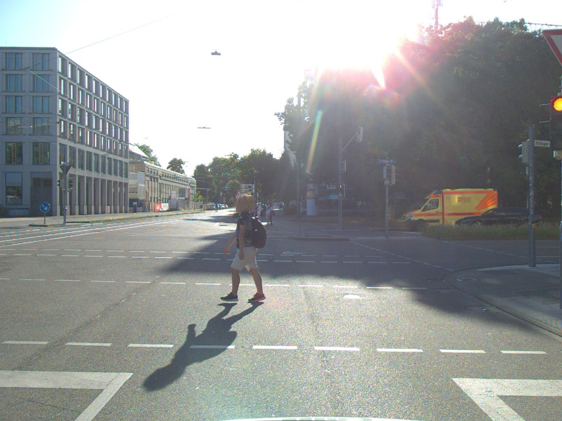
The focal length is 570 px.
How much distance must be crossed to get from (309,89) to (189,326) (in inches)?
1796

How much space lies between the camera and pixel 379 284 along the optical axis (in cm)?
1185

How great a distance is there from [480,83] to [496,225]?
20186mm

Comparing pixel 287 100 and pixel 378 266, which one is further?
pixel 287 100

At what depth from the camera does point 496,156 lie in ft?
141

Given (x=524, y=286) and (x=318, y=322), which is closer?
(x=318, y=322)

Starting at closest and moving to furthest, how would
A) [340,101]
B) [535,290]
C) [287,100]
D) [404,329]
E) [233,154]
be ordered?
[404,329] → [535,290] → [340,101] → [287,100] → [233,154]

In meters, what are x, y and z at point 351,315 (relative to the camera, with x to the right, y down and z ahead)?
(1.05, 1.49, 8.42)

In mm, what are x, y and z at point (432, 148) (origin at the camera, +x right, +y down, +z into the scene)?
(11411, -4468, 42390)

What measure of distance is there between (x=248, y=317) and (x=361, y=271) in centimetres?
671

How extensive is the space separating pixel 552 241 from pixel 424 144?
1970 centimetres

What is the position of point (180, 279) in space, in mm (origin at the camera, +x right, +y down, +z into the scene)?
(-2162, 1413, 12327)

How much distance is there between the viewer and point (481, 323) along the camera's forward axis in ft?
25.8

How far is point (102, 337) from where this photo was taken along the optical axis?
681 centimetres

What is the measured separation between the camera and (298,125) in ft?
156

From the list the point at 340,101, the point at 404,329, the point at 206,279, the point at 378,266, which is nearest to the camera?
the point at 404,329

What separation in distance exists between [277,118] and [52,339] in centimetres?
4672

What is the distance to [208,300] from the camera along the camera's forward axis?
31.0ft

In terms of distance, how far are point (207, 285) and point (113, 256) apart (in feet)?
20.8

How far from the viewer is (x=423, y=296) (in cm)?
1033

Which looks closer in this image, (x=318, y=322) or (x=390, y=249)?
(x=318, y=322)

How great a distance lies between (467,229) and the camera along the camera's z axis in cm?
2495

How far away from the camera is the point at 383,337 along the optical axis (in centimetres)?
702
